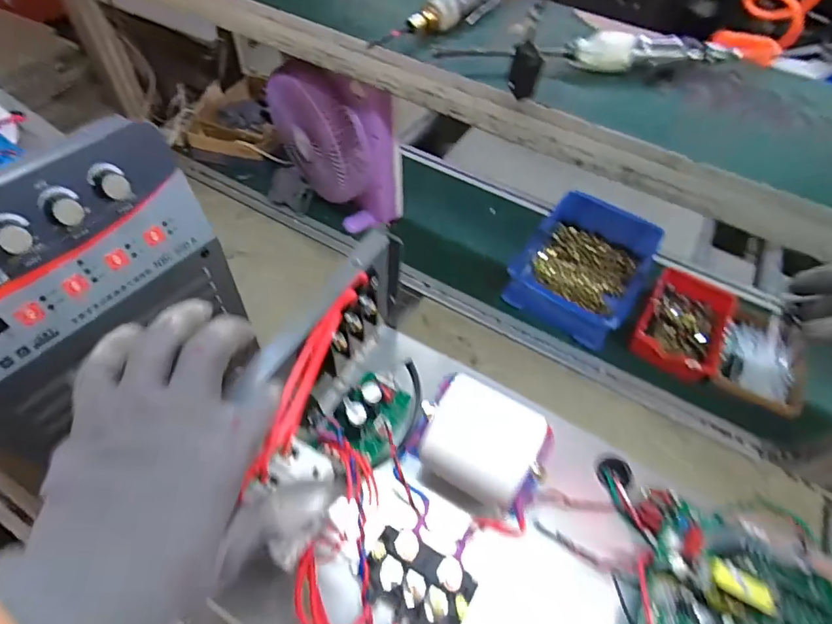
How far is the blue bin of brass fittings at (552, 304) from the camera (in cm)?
89.7
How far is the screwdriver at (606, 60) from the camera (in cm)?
61.1
